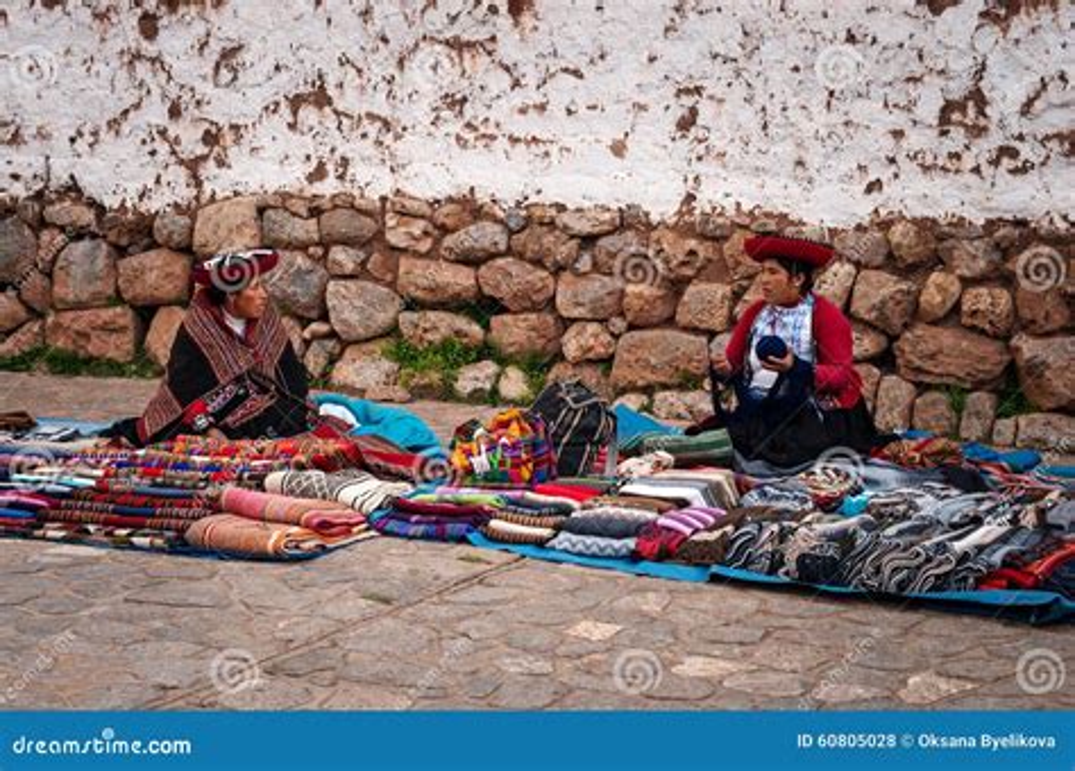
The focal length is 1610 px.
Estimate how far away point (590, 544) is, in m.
5.934
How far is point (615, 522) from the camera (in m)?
6.066
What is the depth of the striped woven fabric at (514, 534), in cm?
608.6
